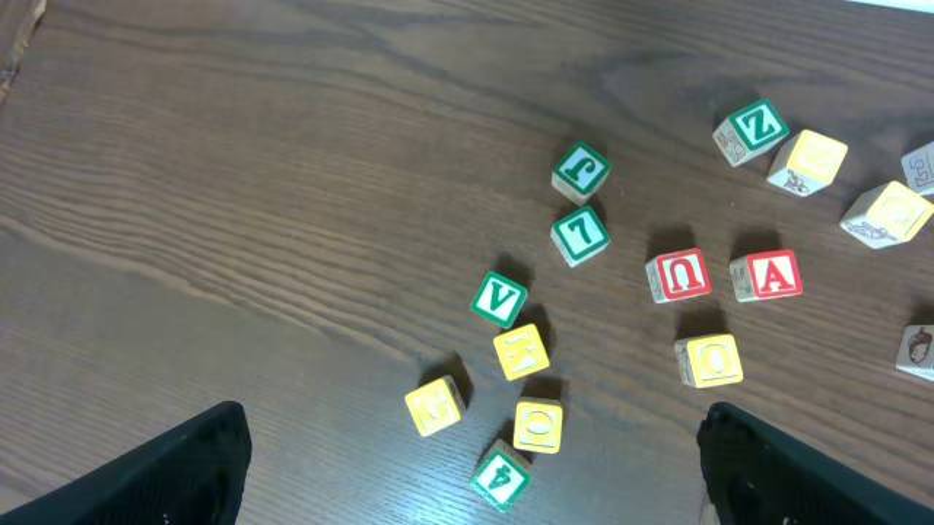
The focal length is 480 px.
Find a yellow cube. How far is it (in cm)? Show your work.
Pixel: (708, 356)
Endpoints: (704, 336), (713, 386)
Size in pixels = √((713 - 704)² + (386 - 336)²) = 51 px
Real size ≈ 3.2 cm
Distance = focal length · real size / size in pixels = 480 · 3.2 / 51 = 30.1 cm
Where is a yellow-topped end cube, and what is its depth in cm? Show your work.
Pixel: (432, 401)
Endpoints: (413, 417), (459, 394)
Size in pixels = √((459 - 413)² + (417 - 394)²) = 51 px
Real size ≈ 3.4 cm
Distance = focal length · real size / size in pixels = 480 · 3.4 / 51 = 32.0 cm
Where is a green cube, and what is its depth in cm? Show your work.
Pixel: (578, 232)
Endpoints: (559, 248), (602, 223)
Size in pixels = √((602 - 559)² + (248 - 223)²) = 50 px
Real size ≈ 3.4 cm
Distance = focal length · real size / size in pixels = 480 · 3.4 / 50 = 32.6 cm
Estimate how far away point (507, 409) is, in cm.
34.1
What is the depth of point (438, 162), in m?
0.38
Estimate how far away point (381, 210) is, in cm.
37.6
